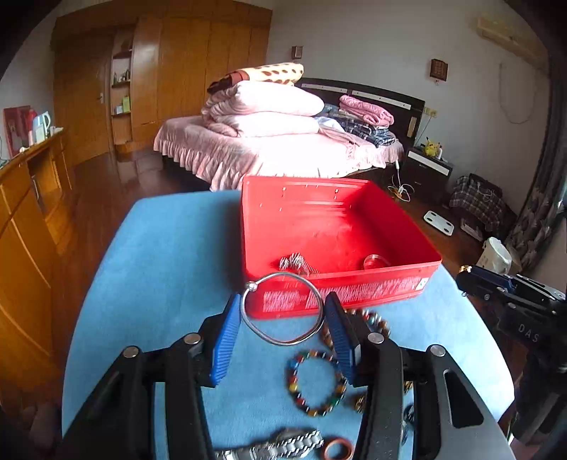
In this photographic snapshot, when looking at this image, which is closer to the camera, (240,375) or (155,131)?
(240,375)

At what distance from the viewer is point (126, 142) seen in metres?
2.360

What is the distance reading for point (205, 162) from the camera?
45.23 inches

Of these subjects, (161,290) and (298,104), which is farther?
(298,104)

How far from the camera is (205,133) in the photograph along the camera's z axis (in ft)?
3.803

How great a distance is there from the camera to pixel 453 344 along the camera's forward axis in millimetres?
200

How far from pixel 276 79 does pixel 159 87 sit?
2422mm

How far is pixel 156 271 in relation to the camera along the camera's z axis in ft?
0.837

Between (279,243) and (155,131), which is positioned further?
(155,131)

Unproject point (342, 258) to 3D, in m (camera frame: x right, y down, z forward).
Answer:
(0.088, 0.027, 0.317)

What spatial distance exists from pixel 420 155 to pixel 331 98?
1463 millimetres

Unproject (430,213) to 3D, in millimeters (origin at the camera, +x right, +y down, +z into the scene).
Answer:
(1327, -253, 1643)

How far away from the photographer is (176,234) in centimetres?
32.0

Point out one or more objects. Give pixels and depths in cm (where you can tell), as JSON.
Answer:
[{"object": "red box", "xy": [354, 290], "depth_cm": 21.7}, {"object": "metal watch", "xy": [276, 448]}, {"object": "blue table", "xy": [159, 265], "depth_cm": 26.4}, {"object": "silver bangle", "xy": [276, 340]}, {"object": "multicoloured bead bracelet", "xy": [315, 386]}, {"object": "clear bangle", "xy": [376, 262]}]

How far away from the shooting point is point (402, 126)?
6.360 ft

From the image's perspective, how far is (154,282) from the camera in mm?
241

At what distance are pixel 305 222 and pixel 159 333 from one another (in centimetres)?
28.7

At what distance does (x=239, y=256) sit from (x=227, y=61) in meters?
3.720
